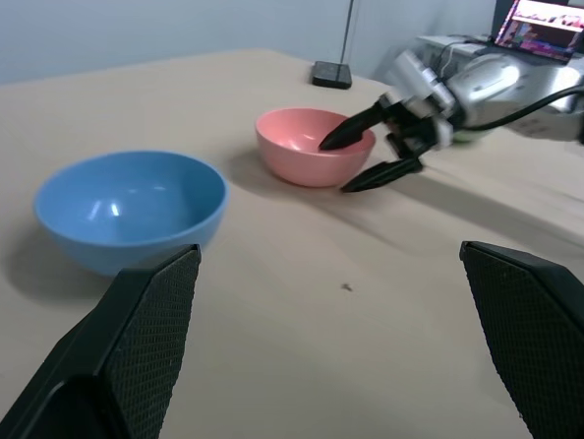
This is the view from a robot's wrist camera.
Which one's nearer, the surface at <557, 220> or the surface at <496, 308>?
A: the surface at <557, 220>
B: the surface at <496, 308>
B
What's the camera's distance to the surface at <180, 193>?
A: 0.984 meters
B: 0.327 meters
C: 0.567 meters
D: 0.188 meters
B
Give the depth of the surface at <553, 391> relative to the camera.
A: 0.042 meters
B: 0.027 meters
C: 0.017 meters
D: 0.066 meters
D
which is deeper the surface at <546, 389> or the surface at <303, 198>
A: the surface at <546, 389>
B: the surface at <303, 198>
B
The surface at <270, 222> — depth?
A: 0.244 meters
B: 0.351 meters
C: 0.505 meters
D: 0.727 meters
B
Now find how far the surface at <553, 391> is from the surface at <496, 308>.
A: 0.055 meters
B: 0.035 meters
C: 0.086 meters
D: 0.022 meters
D
